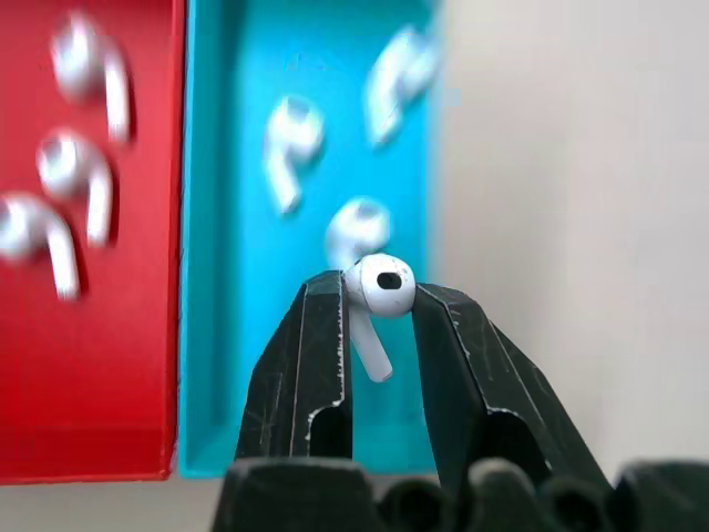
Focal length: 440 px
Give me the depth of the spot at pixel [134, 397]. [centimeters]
14.0 centimeters.
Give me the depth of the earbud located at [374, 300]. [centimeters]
9.6 centimeters.
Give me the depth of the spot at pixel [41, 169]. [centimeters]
13.6 centimeters.
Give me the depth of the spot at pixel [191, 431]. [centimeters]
11.9 centimeters.
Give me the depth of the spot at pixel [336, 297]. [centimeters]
8.3 centimeters.
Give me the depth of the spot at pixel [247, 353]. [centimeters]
14.7 centimeters.
